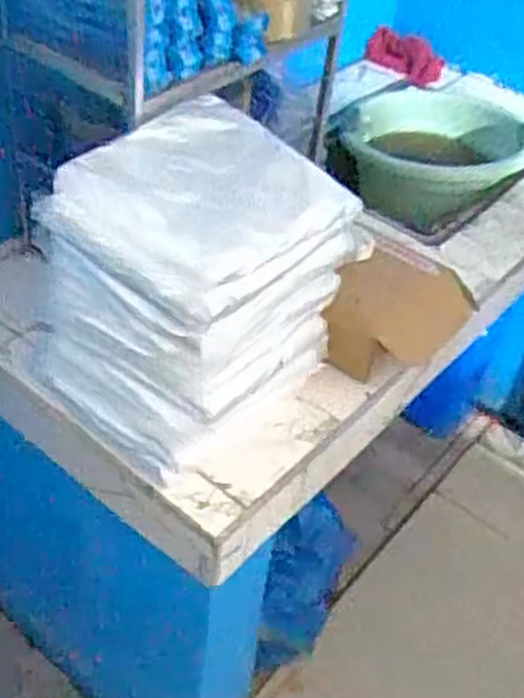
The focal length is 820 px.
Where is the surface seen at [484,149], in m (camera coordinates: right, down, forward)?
(0.372, -0.334, 1.415)

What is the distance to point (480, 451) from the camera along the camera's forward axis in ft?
6.589

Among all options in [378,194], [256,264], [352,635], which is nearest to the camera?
[256,264]

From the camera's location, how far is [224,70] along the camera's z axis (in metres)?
0.966

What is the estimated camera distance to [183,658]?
1.483 meters

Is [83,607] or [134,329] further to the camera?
[83,607]

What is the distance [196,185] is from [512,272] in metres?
0.605

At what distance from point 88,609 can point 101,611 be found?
0.026 m

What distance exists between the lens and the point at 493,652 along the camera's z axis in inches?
72.02

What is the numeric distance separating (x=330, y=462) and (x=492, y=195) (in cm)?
62.3

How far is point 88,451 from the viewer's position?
3.236ft

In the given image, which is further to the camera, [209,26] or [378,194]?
[378,194]

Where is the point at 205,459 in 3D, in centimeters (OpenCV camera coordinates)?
(-6.1, 11.9, 88.1)

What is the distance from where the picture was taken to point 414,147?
155.2 centimetres

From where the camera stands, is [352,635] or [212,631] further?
[352,635]

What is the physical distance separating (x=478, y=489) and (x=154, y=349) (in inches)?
52.50

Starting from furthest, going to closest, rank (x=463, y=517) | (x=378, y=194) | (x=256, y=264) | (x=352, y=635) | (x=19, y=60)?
(x=463, y=517) → (x=352, y=635) → (x=378, y=194) → (x=19, y=60) → (x=256, y=264)

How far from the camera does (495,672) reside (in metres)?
1.807

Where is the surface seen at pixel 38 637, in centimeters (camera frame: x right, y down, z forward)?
(-41.5, 53.8, 149.4)

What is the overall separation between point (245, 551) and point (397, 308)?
37.8 cm

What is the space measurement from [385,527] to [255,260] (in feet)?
4.059

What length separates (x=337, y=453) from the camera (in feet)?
3.310

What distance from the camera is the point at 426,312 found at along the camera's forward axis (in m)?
1.083
